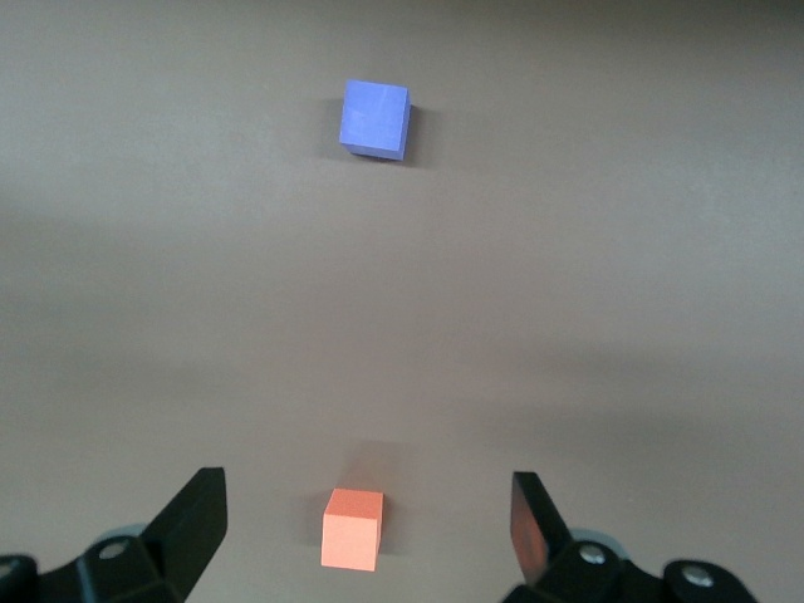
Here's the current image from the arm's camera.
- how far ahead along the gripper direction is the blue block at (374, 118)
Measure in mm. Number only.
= 332
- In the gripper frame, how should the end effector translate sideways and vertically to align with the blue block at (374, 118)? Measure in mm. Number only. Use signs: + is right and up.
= (-15, 202)
